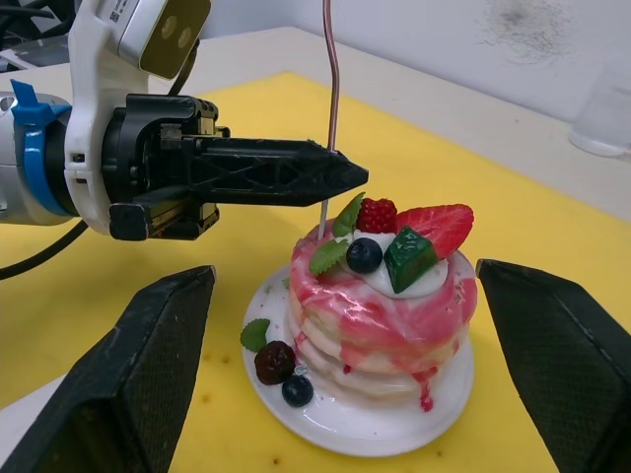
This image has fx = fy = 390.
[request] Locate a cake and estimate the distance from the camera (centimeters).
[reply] x=380, y=296, 15.3 cm
